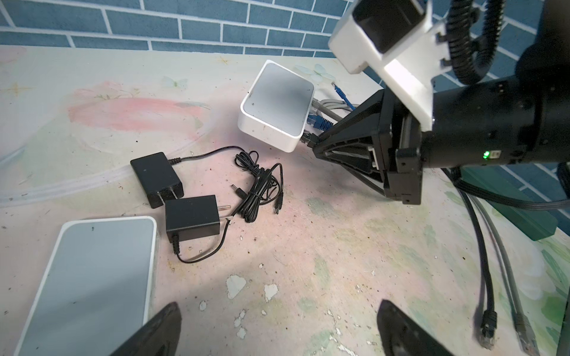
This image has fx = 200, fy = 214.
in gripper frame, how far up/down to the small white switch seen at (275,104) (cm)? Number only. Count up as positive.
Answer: 7.1
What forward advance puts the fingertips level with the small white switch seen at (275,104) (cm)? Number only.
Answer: 17.7
